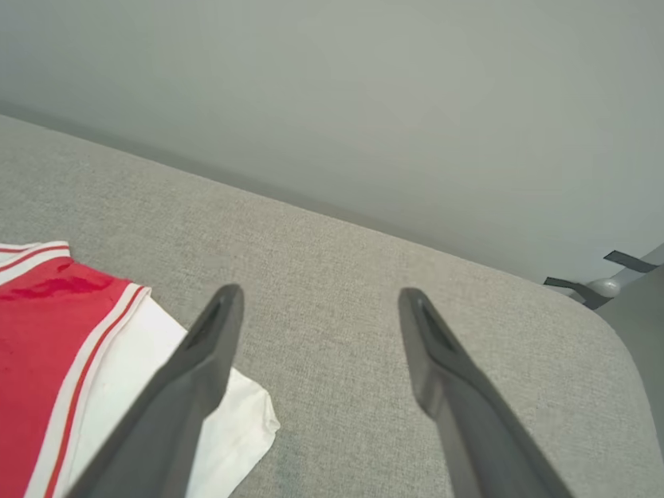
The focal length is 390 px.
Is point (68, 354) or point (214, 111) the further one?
point (214, 111)

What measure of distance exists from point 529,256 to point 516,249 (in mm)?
22

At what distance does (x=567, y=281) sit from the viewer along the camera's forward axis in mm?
579

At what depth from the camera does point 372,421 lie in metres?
0.246

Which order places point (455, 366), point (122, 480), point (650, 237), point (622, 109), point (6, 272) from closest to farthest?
point (122, 480), point (455, 366), point (6, 272), point (622, 109), point (650, 237)

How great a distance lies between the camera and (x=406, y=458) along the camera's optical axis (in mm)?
238

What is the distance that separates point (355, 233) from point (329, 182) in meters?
0.210

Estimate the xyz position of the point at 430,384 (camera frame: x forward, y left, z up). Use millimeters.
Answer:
(81, -20, -28)

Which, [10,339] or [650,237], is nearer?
[10,339]

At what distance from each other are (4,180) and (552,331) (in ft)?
1.499

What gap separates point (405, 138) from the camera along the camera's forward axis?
1.514 feet

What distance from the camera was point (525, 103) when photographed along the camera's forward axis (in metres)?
0.398

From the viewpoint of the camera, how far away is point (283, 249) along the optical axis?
0.313m

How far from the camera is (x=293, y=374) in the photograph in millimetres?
250

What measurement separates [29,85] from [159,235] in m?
0.470

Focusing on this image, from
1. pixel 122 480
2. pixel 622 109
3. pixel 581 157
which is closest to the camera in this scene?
pixel 122 480

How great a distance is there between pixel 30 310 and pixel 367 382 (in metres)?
0.218

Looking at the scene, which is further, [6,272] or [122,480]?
[6,272]

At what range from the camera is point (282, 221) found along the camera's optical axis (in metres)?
0.336

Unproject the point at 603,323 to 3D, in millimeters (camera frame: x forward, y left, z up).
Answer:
(383, -258, -72)

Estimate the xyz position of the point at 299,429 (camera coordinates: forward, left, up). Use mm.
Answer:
(230, 20, -108)

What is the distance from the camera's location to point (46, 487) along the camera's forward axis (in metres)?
0.179

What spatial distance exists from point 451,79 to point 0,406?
0.439 meters
